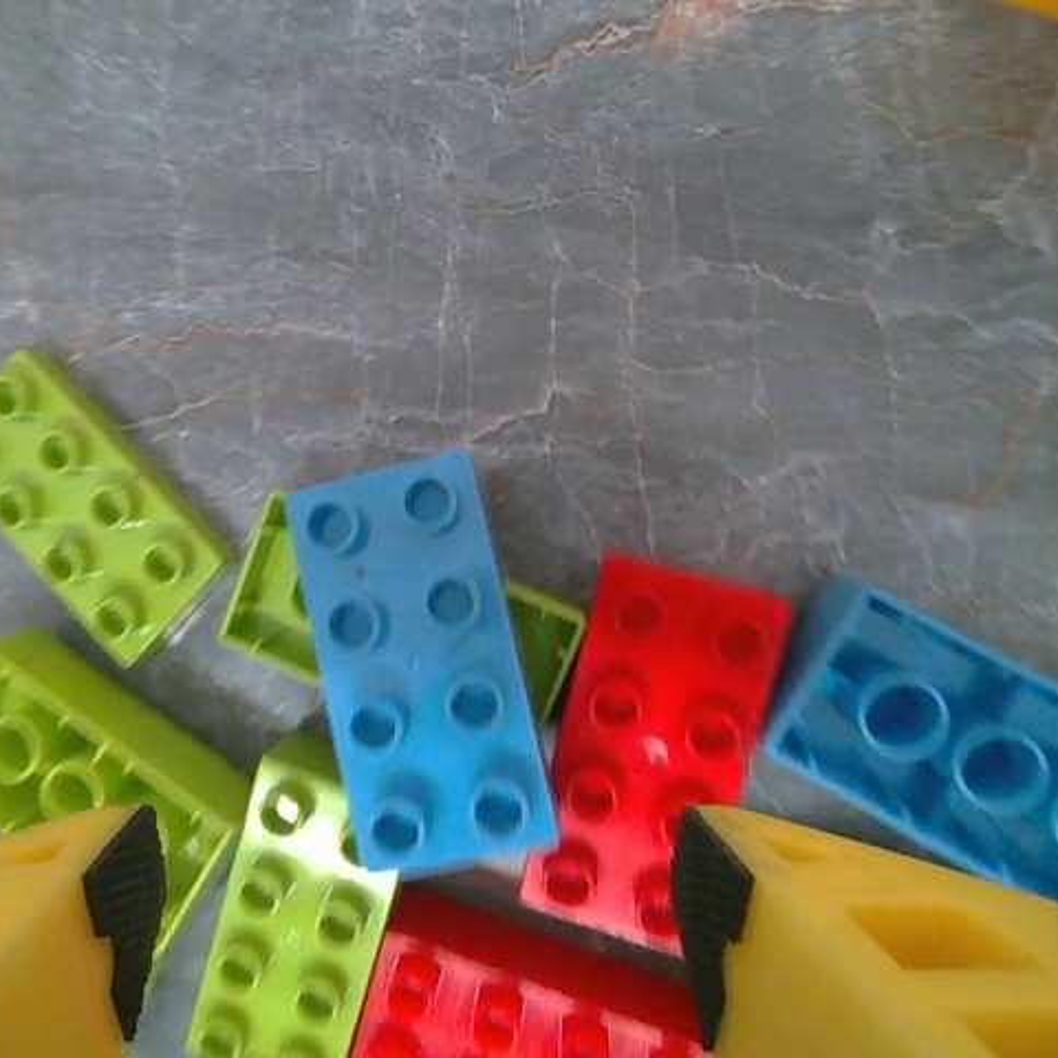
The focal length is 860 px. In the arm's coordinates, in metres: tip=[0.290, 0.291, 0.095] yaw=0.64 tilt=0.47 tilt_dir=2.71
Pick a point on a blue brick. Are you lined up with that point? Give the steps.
Blue brick: at (419, 662)
Going straight down, the gripper lands at: (479, 738)
Error right in the picture ≈ -0.009 m
Error up in the picture ≈ 0.011 m
Picture right, in the arm's axes = (cos(yaw), sin(yaw)) = (cos(0.64), sin(0.64)) = (0.802, 0.597)
Picture up, in the arm's axes = (-sin(yaw), cos(yaw)) = (-0.597, 0.802)
Move = error right · picture right + error up · picture up = -0.009 · (0.802, 0.597) + 0.011 · (-0.597, 0.802) = (-0.014, 0.003) m
New position = tip + move = (0.290, 0.291) + (-0.014, 0.003) = (0.276, 0.294) m
Distance to move = √((-0.014)² + 0.003²) = 0.014 m
Lined up (within 0.02 m)? 0.014 < 0.02, so yes
